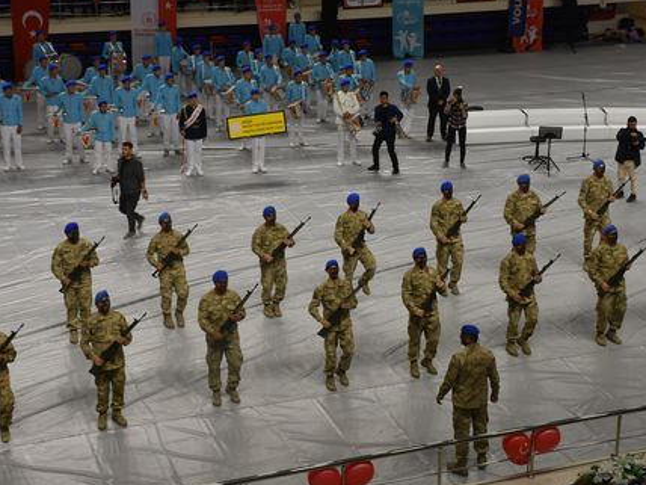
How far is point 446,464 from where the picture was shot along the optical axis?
1383 centimetres

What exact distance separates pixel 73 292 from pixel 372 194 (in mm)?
7931

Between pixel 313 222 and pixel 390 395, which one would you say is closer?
pixel 390 395

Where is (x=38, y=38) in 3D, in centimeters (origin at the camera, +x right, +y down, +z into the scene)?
(-691, -495, 3019)

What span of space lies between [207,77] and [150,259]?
37.8 ft

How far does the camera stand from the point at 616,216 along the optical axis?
21818mm

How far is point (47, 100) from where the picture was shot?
26.1 m

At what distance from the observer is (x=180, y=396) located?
607 inches

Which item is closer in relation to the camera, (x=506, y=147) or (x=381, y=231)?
(x=381, y=231)

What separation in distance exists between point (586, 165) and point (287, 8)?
12.3 m

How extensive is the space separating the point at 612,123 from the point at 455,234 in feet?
35.4

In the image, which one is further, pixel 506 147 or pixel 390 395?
pixel 506 147

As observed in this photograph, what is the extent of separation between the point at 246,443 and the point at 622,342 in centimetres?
579

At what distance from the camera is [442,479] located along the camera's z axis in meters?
13.5

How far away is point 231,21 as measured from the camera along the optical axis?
111 ft

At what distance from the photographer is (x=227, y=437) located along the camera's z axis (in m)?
14.4

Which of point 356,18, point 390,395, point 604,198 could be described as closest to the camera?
point 390,395

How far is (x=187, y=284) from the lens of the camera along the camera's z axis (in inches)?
702

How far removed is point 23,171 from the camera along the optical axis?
24724 millimetres

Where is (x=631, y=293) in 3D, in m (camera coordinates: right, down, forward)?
(4.70, 0.78, 18.66)

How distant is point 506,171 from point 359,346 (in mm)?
8938

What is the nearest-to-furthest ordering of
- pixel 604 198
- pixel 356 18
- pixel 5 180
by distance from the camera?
1. pixel 604 198
2. pixel 5 180
3. pixel 356 18

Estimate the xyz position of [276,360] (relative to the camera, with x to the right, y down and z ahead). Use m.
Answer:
(-0.61, 1.57, 16.42)
